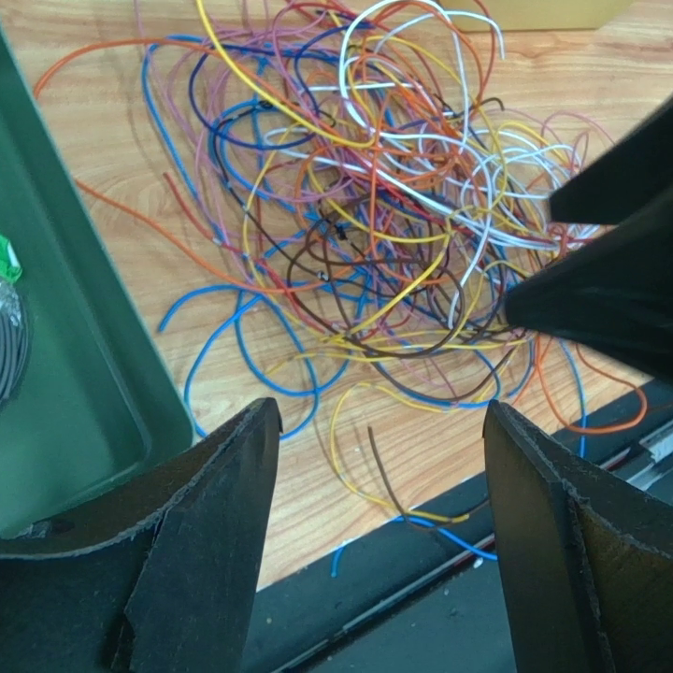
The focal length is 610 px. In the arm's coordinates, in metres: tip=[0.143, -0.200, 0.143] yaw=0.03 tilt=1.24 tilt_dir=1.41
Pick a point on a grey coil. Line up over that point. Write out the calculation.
Grey coil: pixel (9, 372)
Going straight down, the gripper lands at: (226, 469)
Gap right in the picture: about -0.087 m
Gap up in the picture: about 0.029 m
Picture right, in the arm's axes = (cos(yaw), sin(yaw)) = (cos(0.03), sin(0.03)) = (1.000, 0.030)
Picture up, in the arm's axes = (-sin(yaw), cos(yaw)) = (-0.030, 1.000)
Move = gap right * picture right + gap up * picture up = -0.087 * (1.000, 0.030) + 0.029 * (-0.030, 1.000) = (-0.088, 0.026) m
Goal = tip + move = (0.143, -0.200) + (-0.088, 0.026) = (0.055, -0.174) m
Distance to move = sqrt((-0.088)^2 + 0.026^2) = 0.092 m
Lined up already (within 0.02 m)? 0.092 >= 0.02, so no
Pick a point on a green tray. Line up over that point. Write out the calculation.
Green tray: pixel (79, 308)
Going straight down, the gripper lands at: (226, 469)
Gap right in the picture: about -0.068 m
Gap up in the picture: about 0.060 m
Picture right, in the arm's axes = (cos(yaw), sin(yaw)) = (cos(0.03), sin(0.03)) = (1.000, 0.030)
Picture up, in the arm's axes = (-sin(yaw), cos(yaw)) = (-0.030, 1.000)
Move = gap right * picture right + gap up * picture up = -0.068 * (1.000, 0.030) + 0.060 * (-0.030, 1.000) = (-0.070, 0.058) m
Goal = tip + move = (0.143, -0.200) + (-0.070, 0.058) = (0.073, -0.142) m
Distance to move = sqrt((-0.070)^2 + 0.058^2) = 0.091 m
Lined up already (within 0.02 m)? 0.091 >= 0.02, so no
